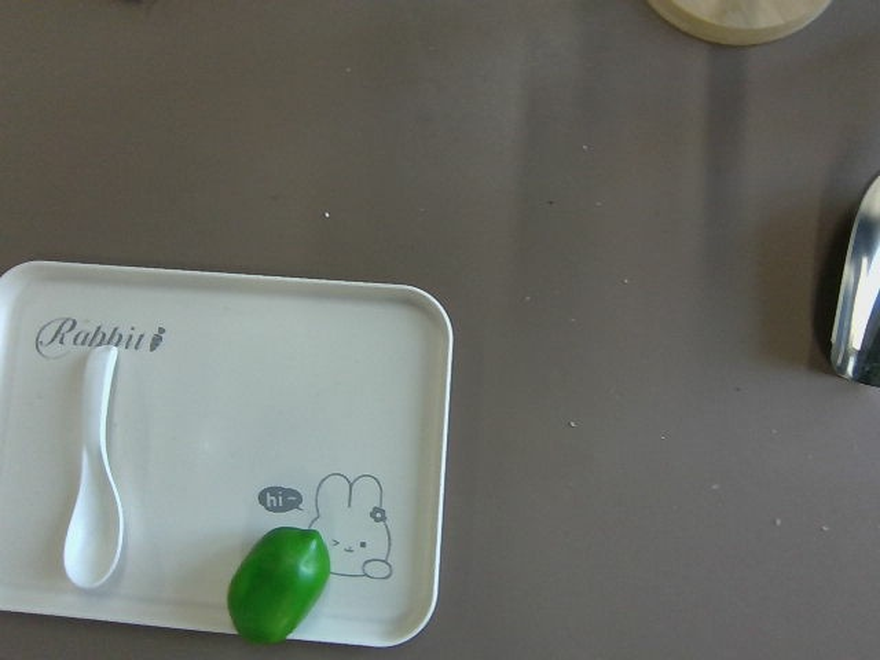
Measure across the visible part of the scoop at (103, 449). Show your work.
Actual size ≈ 14.9 cm
Endpoints: (88, 587), (115, 348)
Size in the image = √((115 - 88)² + (587 - 348)²) = 241 px
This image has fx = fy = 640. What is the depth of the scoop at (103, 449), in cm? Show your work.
Distance from the camera = focal length · actual size / size in the image = 640 · 14.9 / 241 = 39.6 cm
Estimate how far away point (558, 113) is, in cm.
42.1
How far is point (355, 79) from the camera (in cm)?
42.8
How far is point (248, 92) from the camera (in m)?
0.429
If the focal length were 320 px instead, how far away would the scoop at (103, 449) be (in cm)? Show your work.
Distance from the camera = focal length · actual size / size in the image = 320 · 14.9 / 241 = 19.8 cm
